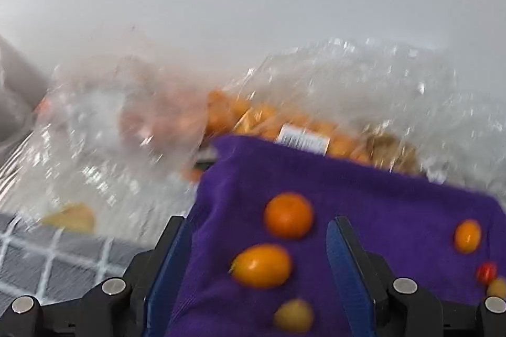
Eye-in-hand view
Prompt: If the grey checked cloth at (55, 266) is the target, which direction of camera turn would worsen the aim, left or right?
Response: Right

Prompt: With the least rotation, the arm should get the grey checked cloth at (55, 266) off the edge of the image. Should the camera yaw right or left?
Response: Right

